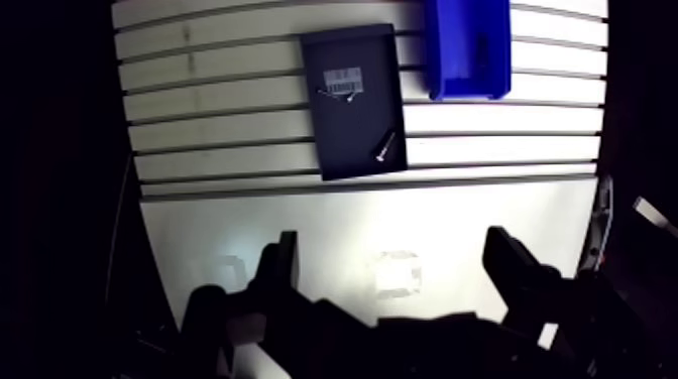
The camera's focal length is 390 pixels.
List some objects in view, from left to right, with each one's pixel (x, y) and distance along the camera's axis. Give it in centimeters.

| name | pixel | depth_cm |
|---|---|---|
| dark gray tray | [353, 85] | 52.6 |
| blue plastic bin | [468, 41] | 50.3 |

